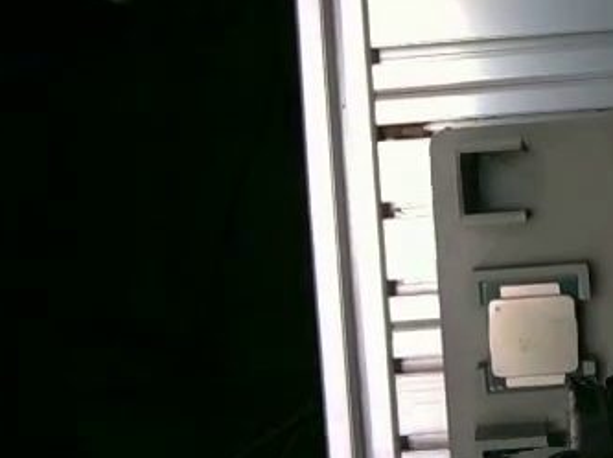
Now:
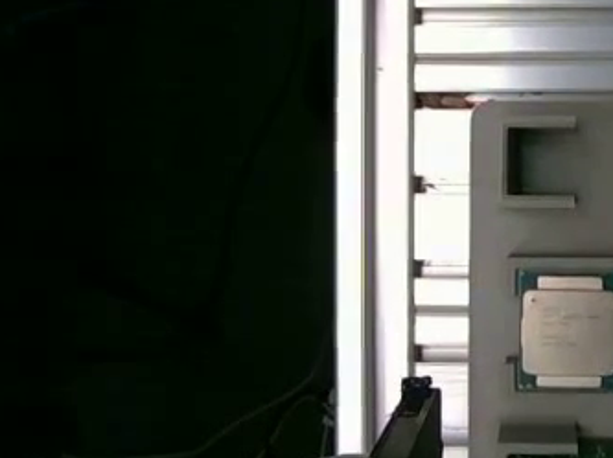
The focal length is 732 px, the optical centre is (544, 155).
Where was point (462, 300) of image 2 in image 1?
[434, 314]
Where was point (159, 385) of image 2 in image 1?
[162, 422]
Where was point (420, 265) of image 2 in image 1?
[394, 285]
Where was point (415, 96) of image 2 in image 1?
[377, 130]
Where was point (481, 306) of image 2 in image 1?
[451, 318]
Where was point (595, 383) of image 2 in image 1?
[560, 380]
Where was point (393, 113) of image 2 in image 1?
[358, 147]
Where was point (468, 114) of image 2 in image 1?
[427, 143]
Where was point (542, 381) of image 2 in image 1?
[511, 382]
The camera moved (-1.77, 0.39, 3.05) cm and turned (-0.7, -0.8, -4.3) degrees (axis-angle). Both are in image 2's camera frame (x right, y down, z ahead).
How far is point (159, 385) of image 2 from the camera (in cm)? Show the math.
In image 1: (162, 422)
Lens distortion: small
Corrected for the turn = (162, 422) rotated by (0.7, 0.8, 4.3) degrees = (158, 381)
Shift in y = 381 - 385 = -4 px, too small to triangulate
Depth ≈ 117.7 cm
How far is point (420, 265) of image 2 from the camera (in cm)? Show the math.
In image 1: (394, 285)
Lens distortion: small
Corrected for the turn = (394, 285) rotated by (0.7, 0.8, 4.3) degrees = (396, 264)
Shift in x = 396 - 420 = -24 px
Pixels from centre = 396 - 544 = -148 px
Depth = (focal length · move right - pixels from centre · move ahead) / shift = (732 · (-1.77) - (-148) · 3.05) / (-24) = (-1295.64 - (-451.4)) / (-24) = -844.24 / (-24) = 35.2 cm
